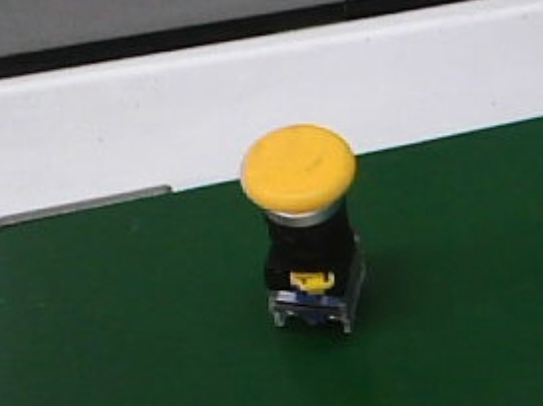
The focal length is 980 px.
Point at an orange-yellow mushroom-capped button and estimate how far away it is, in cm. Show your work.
Location: (301, 166)
Edge pixels: (241, 170), (355, 170)
Apparent span = 355 − 241 = 114 px
Physical span ≈ 3.5 cm
Depth = focal length × physical span ÷ apparent span = 980 × 3.5 ÷ 114 = 30.1 cm
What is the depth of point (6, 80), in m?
0.571
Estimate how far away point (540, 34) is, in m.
0.579
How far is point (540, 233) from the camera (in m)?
0.394
